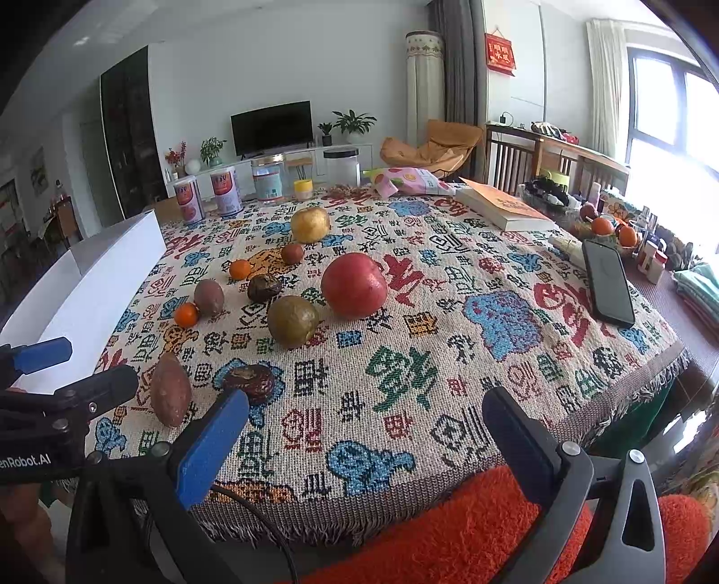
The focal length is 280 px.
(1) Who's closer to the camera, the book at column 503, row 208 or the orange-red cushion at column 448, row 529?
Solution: the orange-red cushion
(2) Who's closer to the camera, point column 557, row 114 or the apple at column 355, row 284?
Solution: the apple at column 355, row 284
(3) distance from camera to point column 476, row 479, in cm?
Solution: 15.0 cm
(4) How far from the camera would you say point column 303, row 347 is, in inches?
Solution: 10.4 in
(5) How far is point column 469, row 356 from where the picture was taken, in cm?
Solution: 24.4 cm
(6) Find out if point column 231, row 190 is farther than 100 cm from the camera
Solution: no
